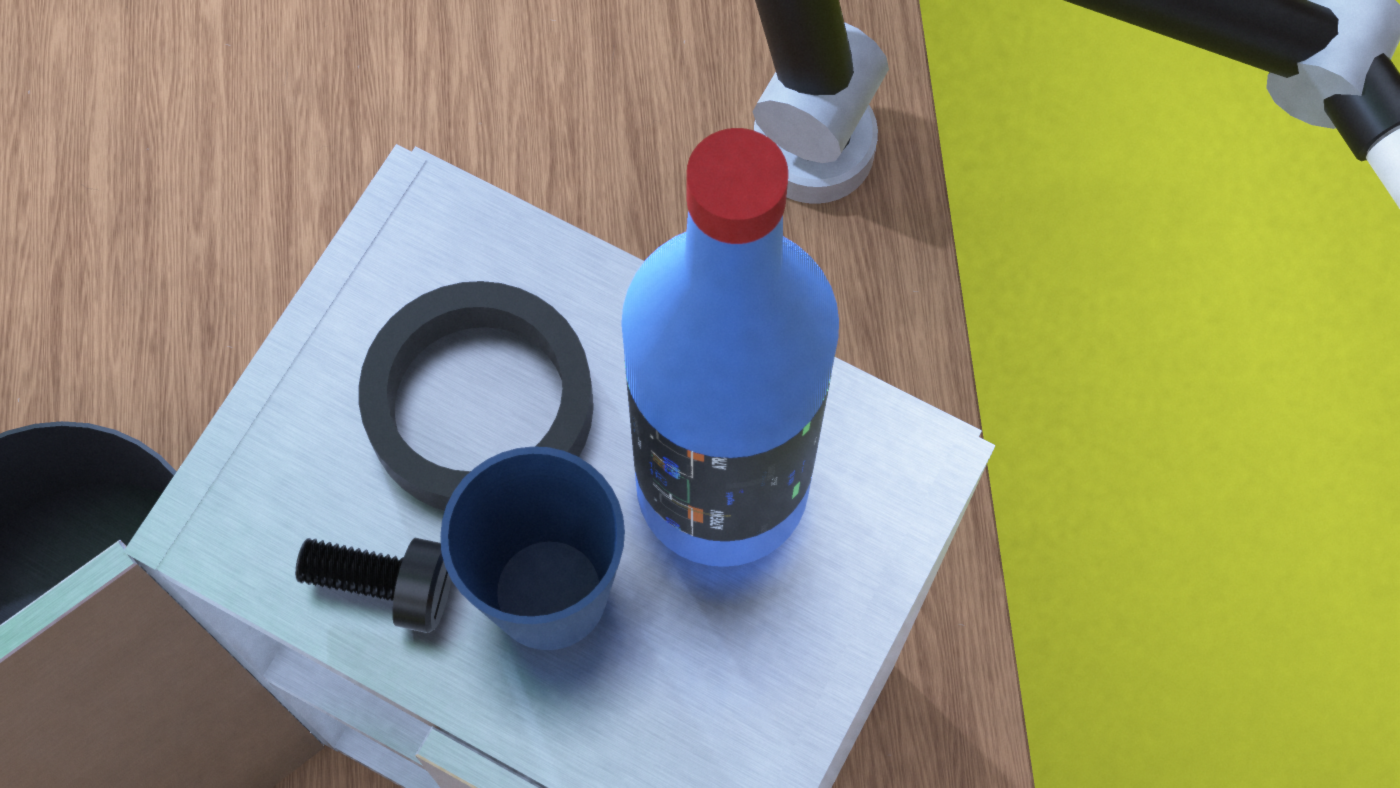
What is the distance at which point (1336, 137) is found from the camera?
7.827 ft

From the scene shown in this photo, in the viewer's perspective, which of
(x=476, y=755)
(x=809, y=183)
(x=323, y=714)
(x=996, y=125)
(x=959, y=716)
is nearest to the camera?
(x=476, y=755)

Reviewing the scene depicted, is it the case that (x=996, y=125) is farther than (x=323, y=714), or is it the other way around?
(x=996, y=125)

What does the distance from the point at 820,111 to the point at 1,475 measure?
58.9 centimetres

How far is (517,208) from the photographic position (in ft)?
2.94

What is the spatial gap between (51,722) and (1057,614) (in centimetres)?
145.0

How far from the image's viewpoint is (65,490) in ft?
4.35

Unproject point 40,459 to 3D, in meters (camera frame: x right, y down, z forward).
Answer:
(-0.431, 0.043, 1.269)

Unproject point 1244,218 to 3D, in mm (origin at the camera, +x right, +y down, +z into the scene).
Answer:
(659, -212, 2348)

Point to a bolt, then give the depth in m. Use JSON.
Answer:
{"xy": [383, 578], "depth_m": 0.809}

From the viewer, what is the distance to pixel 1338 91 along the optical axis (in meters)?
1.27

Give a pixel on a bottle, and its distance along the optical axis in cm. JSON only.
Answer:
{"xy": [728, 361], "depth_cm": 64.1}

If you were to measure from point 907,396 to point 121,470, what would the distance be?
64.9 centimetres

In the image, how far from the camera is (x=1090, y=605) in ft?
7.16

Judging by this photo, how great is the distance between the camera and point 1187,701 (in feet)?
7.04

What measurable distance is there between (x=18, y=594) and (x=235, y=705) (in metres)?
0.30

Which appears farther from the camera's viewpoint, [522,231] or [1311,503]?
[1311,503]

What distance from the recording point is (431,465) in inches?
32.61

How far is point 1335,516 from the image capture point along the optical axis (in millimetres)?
2218
